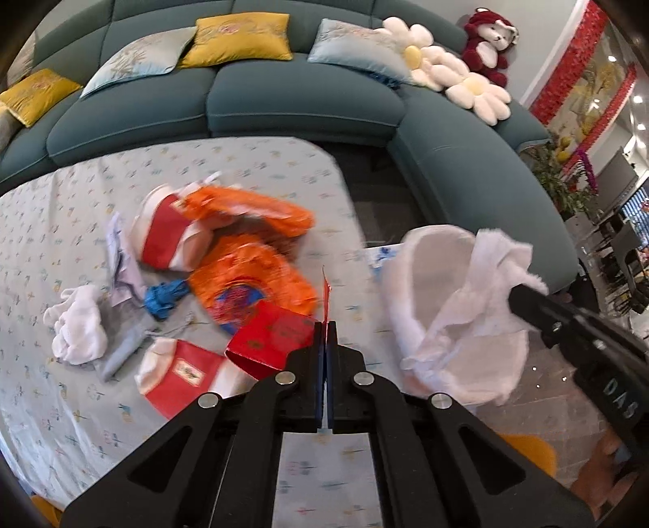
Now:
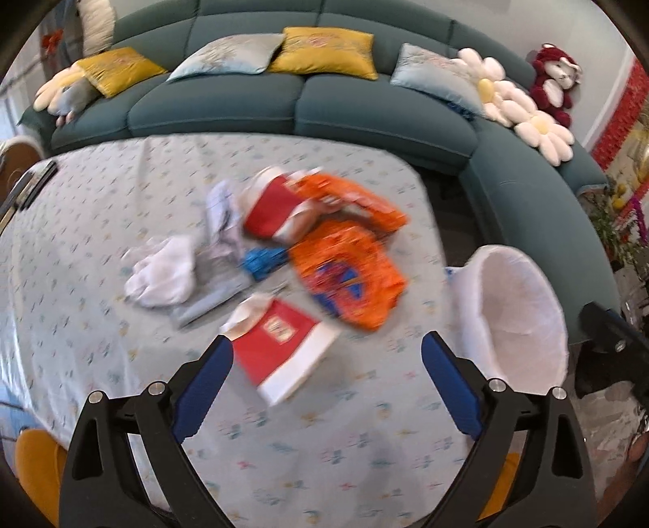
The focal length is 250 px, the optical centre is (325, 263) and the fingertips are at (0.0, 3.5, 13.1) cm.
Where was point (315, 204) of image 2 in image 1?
[205, 223]
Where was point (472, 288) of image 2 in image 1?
[403, 283]
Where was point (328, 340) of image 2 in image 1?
[236, 374]
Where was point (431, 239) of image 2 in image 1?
[351, 231]
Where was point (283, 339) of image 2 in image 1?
[196, 380]
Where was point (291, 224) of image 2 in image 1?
[183, 251]
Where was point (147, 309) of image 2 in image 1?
[76, 367]
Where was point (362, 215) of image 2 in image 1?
[263, 222]
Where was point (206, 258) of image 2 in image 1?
[110, 307]
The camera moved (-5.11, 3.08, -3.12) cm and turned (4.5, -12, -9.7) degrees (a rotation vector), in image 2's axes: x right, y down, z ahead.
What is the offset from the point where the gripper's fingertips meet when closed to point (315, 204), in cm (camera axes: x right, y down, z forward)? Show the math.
Match in image 1: (205, 223)
Lens distortion: too large to triangulate
Depth by eye ≈ 28.2 cm
Right of the camera ≈ -1.1 cm
Down from the camera ≈ -6.9 cm
From the fingertips = (right, down, depth) − fingertips = (-1.1, -6.9, 28.2) − (0.0, 3.5, 13.1) = (-1.1, -10.4, 15.1) cm
Between the fingers? no
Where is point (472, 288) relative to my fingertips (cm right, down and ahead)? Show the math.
Match in image 1: (403, 283)
Lens distortion: significant, but it mostly cancels in the depth
With the camera's turn undone = (403, 283) rotated by (-4.5, 12, 9.7) degrees = (460, 325)
Disparity in y = 325 − 288 = 37 px
Pixels from centre = 325 − 263 = 62 px
Depth = (focal length × move down − pixels from centre × move ahead) / disparity = (250 × 3.08 − 62 × (-3.12)) / 37 = (770 − (-193.44)) / 37 = 963.44 / 37 = 26.0 cm
Right of the camera ≈ 17.6 cm
Down from the camera ≈ 2.9 cm
From the fingertips = (right, down, depth) − fingertips = (17.6, 2.9, 26.0) − (0.0, 3.5, 13.1) = (17.6, -0.6, 12.9) cm
Between the fingers? no
